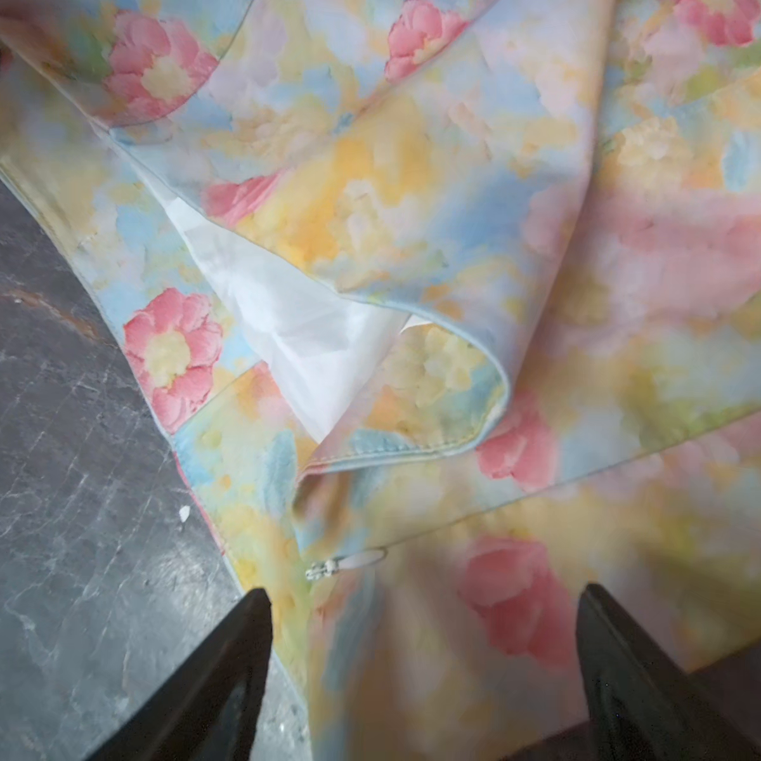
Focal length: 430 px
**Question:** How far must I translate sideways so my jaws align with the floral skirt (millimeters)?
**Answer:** 54 millimeters to the right, roughly.

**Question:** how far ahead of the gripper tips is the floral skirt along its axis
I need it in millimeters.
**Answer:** Roughly 65 millimeters ahead of the tips.

